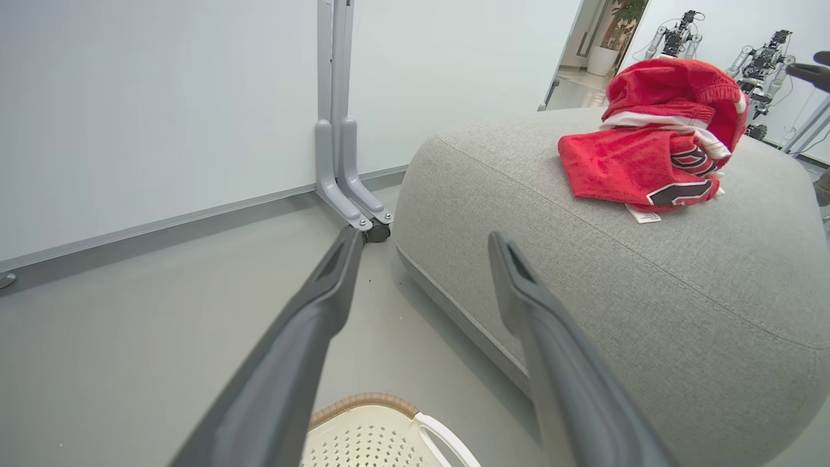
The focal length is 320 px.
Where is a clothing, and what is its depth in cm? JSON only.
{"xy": [649, 149], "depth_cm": 32.7}
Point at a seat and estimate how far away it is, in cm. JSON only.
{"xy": [649, 311], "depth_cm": 29.7}
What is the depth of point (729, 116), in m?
0.312
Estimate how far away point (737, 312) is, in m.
0.267
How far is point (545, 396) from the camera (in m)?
0.065
